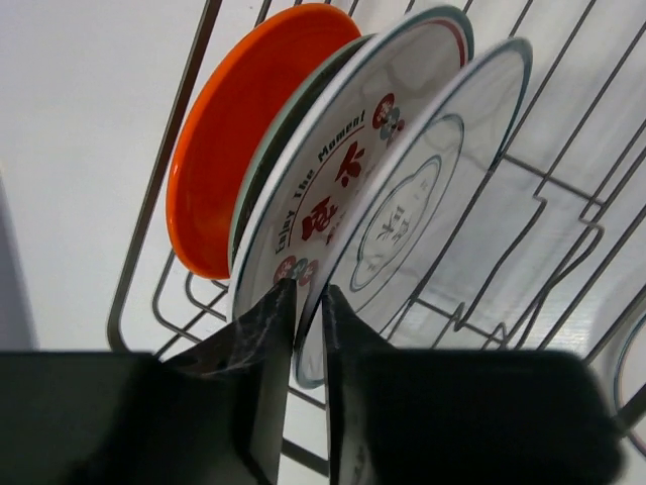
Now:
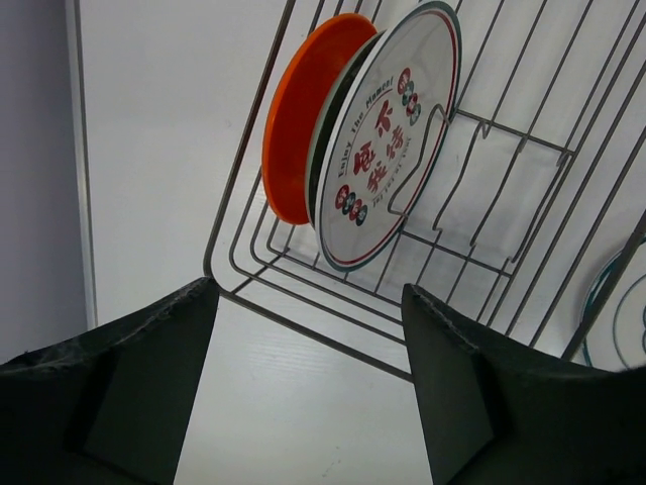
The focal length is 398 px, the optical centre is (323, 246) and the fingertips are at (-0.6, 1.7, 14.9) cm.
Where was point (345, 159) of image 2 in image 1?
[285, 232]
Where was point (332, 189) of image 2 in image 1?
[263, 272]
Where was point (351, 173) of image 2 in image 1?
[298, 241]
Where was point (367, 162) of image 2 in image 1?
[325, 220]
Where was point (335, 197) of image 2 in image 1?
[273, 275]
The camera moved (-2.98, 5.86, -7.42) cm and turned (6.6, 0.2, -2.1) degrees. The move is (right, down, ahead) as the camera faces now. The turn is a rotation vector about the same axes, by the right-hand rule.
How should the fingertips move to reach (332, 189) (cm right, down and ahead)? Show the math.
Same point in image 1: (263, 272)
Lens distortion: small
Corrected for the turn = (263, 272) rotated by (-6.6, -0.2, 2.1) degrees = (259, 316)
Shift in y = 316 - 189 = 127 px
Pixels from centre = 316 - 246 = 70 px
Depth = (focal length * move down - pixels from centre * move ahead) / shift = (398 * 5.86 - 70 * (-7.42)) / 127 = (2332.28 - (-519.4)) / 127 = 2851.68 / 127 = 22.5 cm
Right of the camera = (x - centre x) * depth / focal length = (332 - 323) * 22.5 / 398 = 0.5 cm
Down from the camera = (y - centre y) * depth / focal length = (189 - 246) * 22.5 / 398 = -3.2 cm
Offset = (right, down, depth) - fingertips = (0.5, -3.2, 22.5) - (-0.6, 1.7, 14.9) = (1.1, -4.9, 7.6) cm
Is that point where the fingertips would close? no
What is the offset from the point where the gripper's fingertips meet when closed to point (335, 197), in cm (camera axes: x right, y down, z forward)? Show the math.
Same point in image 1: (273, 275)
Lens distortion: small
Corrected for the turn = (273, 275) rotated by (-6.6, -0.2, 2.1) degrees = (269, 320)
Shift in y = 320 - 197 = 123 px
Pixels from centre = 320 - 246 = 74 px
Depth = (focal length * move down - pixels from centre * move ahead) / shift = (398 * 5.86 - 74 * (-7.42)) / 123 = (2332.28 - (-549.08)) / 123 = 2881.36 / 123 = 23.4 cm
Right of the camera = (x - centre x) * depth / focal length = (335 - 323) * 23.4 / 398 = 0.7 cm
Down from the camera = (y - centre y) * depth / focal length = (197 - 246) * 23.4 / 398 = -2.9 cm
Offset = (right, down, depth) - fingertips = (0.7, -2.9, 23.4) - (-0.6, 1.7, 14.9) = (1.3, -4.6, 8.5) cm
Is that point where the fingertips would close? no
